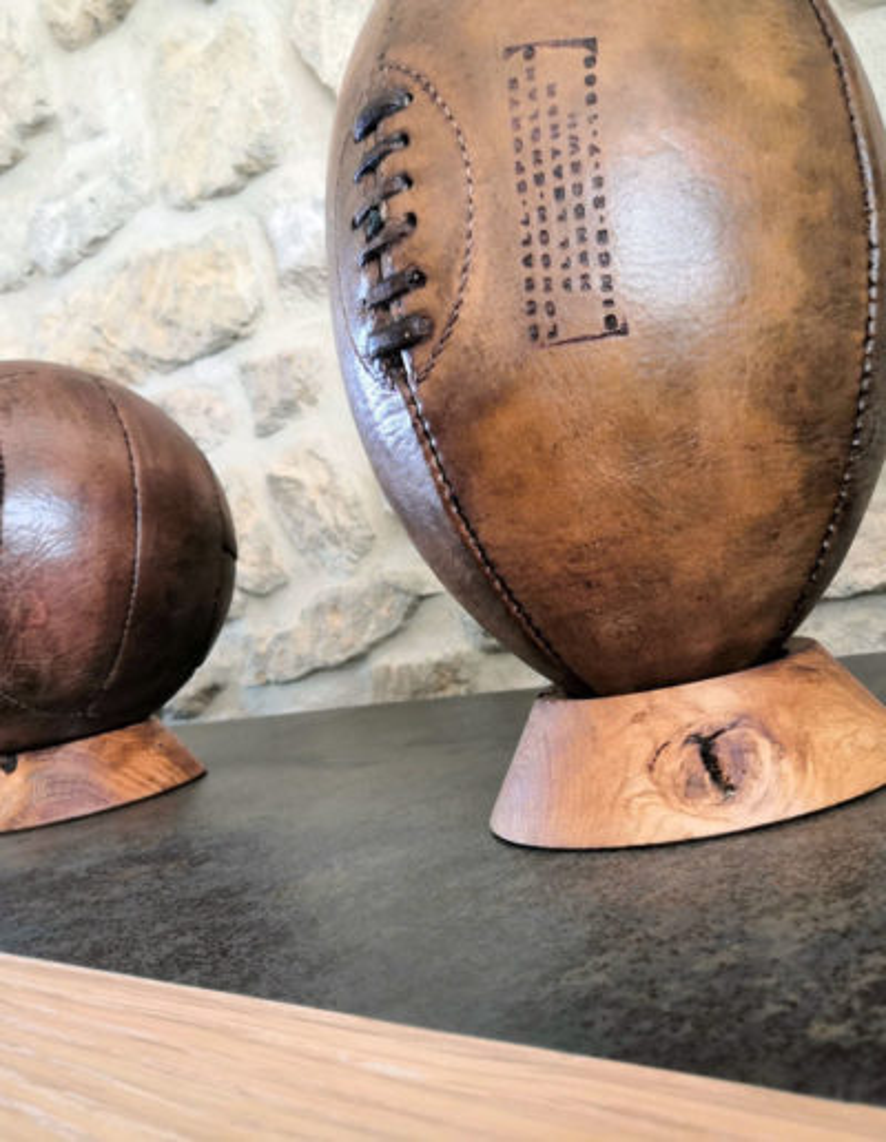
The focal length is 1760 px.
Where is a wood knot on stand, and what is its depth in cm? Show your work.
Pixel: (716, 766)
Opposite edges: (654, 780), (783, 751)
Size in the image = √((783 − 654)² + (780 − 751)²) = 132 px
True size ≈ 4.4 cm
Distance = focal length × true size / size in the image = 1760 × 4.4 / 132 = 58.7 cm
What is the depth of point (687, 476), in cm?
57.4
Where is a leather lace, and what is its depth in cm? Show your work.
Pixel: (386, 231)
Opposite edges: (379, 94), (395, 357)
Size in the image = √((395 − 379)² + (357 − 94)²) = 263 px
True size ≈ 8.9 cm
Distance = focal length × true size / size in the image = 1760 × 8.9 / 263 = 59.6 cm
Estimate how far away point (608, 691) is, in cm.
62.0
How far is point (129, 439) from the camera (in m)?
0.87
